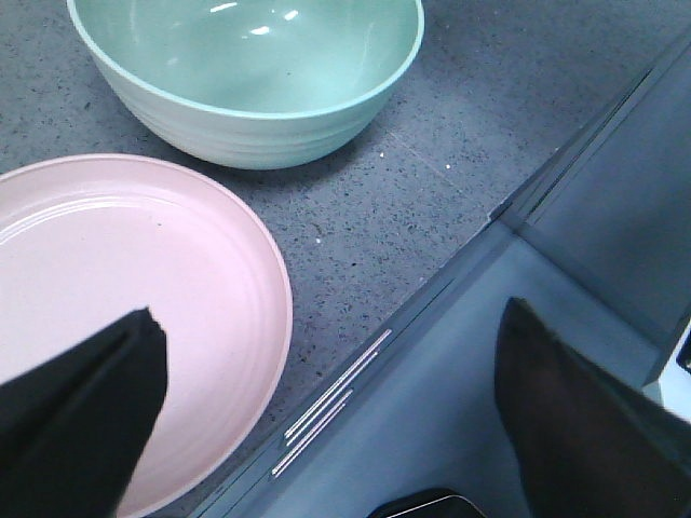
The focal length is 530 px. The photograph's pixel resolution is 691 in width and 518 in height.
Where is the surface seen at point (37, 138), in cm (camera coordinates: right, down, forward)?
(-19.7, -6.1, 34.1)

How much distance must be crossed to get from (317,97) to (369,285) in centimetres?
14.8

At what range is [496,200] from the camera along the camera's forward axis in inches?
14.74

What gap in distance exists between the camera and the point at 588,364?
8.3 centimetres

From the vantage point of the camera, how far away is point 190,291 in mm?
298

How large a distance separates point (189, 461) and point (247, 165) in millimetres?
157

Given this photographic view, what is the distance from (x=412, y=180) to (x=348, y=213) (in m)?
0.06

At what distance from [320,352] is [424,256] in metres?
0.10

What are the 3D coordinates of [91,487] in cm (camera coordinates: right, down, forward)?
(-3.8, 3.8, 7.9)

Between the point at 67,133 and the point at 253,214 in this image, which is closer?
the point at 253,214

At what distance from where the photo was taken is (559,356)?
0.09 metres

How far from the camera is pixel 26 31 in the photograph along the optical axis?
0.39m

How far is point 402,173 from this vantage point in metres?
0.38

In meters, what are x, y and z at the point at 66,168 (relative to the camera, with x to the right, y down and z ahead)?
(-0.160, -0.038, 0.305)

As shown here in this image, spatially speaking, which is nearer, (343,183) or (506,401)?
(506,401)

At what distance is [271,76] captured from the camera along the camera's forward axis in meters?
0.39

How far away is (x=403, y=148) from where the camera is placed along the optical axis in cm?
38.7

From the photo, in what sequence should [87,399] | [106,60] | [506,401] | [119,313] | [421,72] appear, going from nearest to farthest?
[87,399]
[506,401]
[106,60]
[119,313]
[421,72]

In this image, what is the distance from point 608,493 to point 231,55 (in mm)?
380

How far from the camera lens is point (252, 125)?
26.3cm

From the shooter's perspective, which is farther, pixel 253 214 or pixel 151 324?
pixel 253 214

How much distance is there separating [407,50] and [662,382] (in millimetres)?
341

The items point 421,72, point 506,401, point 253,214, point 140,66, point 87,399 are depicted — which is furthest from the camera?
point 421,72
